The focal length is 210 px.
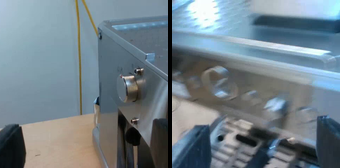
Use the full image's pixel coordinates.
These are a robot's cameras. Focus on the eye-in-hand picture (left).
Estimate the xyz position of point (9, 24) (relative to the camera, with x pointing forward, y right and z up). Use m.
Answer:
(0.965, -0.334, 0.266)

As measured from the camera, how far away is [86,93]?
47.09 inches

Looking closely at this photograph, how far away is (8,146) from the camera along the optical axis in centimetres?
9.5

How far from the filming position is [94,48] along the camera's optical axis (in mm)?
1094

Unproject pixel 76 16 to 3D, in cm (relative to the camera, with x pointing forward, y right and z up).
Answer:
(101.6, -3.4, 31.9)

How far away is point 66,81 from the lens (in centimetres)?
113.7

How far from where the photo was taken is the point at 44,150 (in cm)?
55.6

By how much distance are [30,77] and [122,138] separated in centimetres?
81.3

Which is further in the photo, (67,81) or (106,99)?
(67,81)

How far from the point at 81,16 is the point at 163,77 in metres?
0.88

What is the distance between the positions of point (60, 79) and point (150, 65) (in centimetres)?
92.1

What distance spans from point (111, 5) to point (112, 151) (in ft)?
2.74

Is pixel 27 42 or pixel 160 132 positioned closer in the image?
pixel 160 132

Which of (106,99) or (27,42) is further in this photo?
(27,42)

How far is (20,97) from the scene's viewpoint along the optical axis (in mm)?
1119

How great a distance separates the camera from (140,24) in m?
0.37

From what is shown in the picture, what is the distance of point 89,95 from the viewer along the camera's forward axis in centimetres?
120.4
